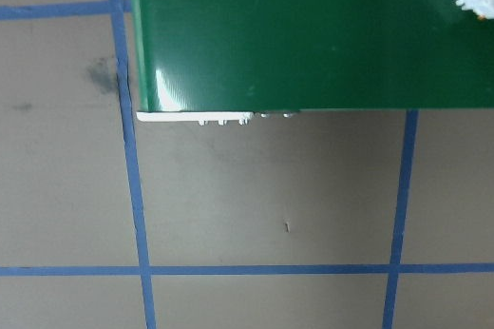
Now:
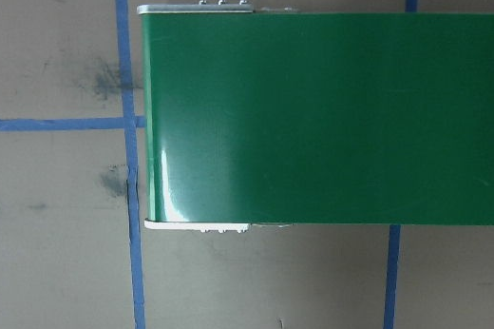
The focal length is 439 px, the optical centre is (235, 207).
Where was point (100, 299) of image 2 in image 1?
[97, 205]
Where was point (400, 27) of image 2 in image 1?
out of view
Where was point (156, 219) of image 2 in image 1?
[149, 108]
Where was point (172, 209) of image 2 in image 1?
[167, 96]
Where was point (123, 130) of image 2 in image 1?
[109, 16]
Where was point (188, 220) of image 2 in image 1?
[185, 108]
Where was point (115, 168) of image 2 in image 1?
[103, 61]
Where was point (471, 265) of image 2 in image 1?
[491, 161]
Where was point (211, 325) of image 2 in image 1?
[214, 230]
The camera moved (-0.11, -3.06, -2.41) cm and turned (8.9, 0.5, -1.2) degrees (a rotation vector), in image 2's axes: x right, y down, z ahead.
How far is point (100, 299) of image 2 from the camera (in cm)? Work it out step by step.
In image 1: (97, 205)
Lens distortion: small
Corrected for the turn = (97, 205) rotated by (-8.9, -0.5, 1.2) degrees = (91, 271)
Shift in y = 271 - 299 = -28 px
Pixels from centre = 271 - 207 = 64 px
Depth = (focal length × move down - pixels from centre × move ahead) / shift = (439 × (-3.06) - 64 × (-2.41)) / (-28) = (-1343.34 - (-154.24)) / (-28) = -1189.1 / (-28) = 42.5 cm
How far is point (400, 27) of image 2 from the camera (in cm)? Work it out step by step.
In image 1: out of view, so can't triangulate
Depth by eye ≈ 30.6 cm
